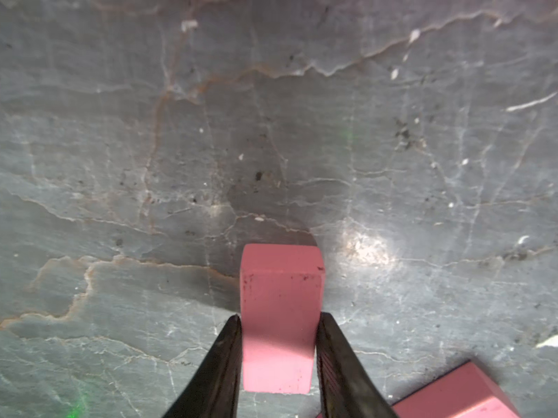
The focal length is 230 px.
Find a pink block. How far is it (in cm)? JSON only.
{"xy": [281, 270], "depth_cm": 7.7}
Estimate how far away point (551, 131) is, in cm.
7.4
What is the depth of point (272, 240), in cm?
9.0
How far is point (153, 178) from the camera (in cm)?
8.2
